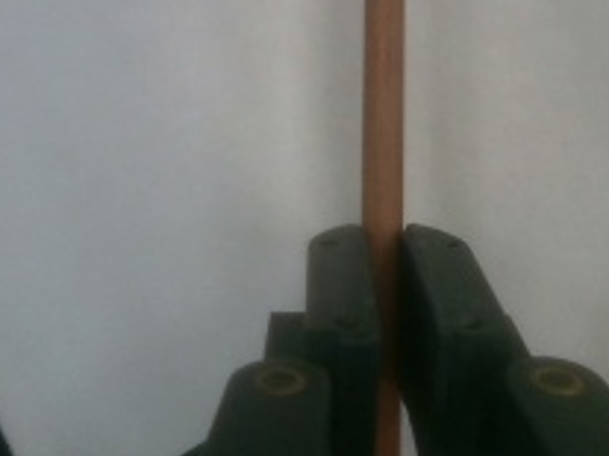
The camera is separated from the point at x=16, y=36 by 5 inches.
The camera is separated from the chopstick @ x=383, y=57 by 4 inches.
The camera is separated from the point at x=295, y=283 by 5 inches.
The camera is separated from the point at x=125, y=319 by 5 inches.
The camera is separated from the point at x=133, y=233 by 5 inches.
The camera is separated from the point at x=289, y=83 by 5 inches.
